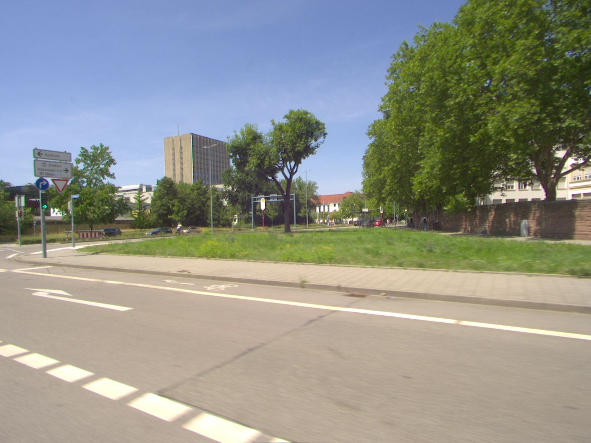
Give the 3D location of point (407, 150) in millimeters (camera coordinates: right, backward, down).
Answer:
(11100, -36581, -6780)

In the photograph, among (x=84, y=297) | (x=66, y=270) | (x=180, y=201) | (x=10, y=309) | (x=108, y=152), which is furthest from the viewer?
(x=180, y=201)

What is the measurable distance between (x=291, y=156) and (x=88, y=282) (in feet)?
75.0

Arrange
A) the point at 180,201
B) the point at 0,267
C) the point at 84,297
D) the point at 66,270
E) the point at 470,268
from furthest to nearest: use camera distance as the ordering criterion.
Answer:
the point at 180,201 → the point at 0,267 → the point at 66,270 → the point at 470,268 → the point at 84,297

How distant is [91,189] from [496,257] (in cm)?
5873

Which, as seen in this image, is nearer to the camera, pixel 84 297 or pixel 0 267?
pixel 84 297

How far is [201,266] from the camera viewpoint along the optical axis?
12737 millimetres

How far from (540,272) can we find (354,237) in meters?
16.2

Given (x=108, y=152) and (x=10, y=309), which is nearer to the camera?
(x=10, y=309)

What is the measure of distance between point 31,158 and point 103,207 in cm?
4230

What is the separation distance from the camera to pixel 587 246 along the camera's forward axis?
661 inches

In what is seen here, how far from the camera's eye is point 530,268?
31.8 feet

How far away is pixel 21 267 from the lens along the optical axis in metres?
14.8

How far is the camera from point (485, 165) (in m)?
29.2

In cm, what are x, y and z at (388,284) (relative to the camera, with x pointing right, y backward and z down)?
(227, -894, 147)

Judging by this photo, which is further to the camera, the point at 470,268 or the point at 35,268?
the point at 35,268

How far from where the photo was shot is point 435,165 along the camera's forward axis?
89.4 feet

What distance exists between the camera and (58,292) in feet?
28.5

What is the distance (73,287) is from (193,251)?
667 cm

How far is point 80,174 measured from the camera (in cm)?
5876

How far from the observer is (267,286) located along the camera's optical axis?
9.47 meters

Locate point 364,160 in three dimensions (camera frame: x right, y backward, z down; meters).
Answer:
(8.44, -45.10, -7.23)

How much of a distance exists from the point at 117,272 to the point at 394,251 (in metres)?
10.9
